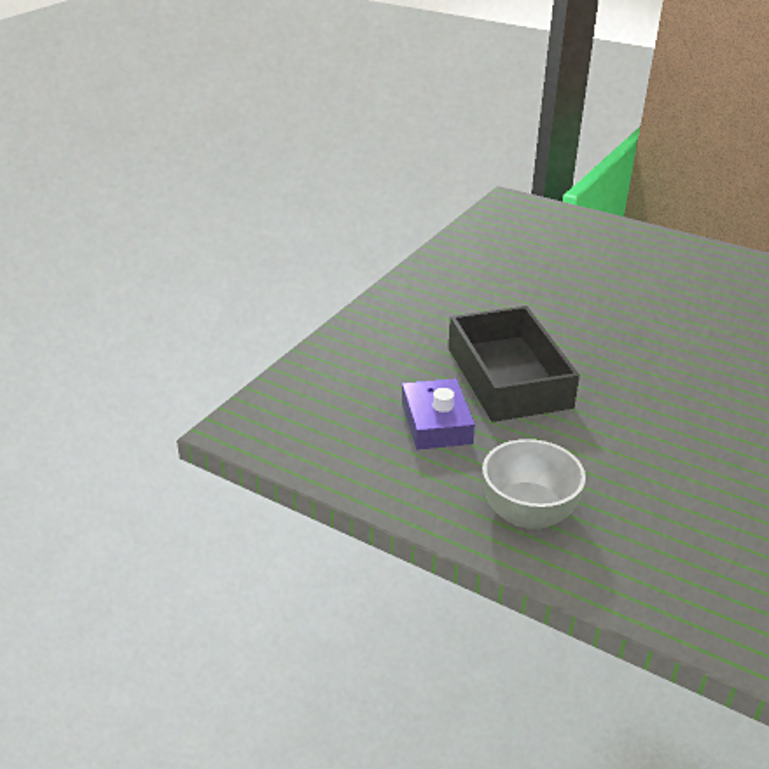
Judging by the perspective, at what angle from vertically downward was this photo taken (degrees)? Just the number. 54
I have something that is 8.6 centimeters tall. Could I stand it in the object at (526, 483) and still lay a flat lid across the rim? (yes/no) no
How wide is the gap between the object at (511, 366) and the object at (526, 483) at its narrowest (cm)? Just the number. 9.2
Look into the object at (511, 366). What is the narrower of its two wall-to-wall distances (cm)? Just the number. 8.9
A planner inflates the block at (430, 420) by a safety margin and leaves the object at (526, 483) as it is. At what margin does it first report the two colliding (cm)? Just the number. 6.3
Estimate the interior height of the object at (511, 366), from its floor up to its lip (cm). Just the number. 4.1
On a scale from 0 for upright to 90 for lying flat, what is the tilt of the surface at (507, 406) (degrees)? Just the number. 0
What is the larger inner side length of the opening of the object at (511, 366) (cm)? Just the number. 14.2
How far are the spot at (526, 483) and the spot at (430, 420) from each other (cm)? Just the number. 12.2
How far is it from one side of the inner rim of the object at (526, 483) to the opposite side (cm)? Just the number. 8.9
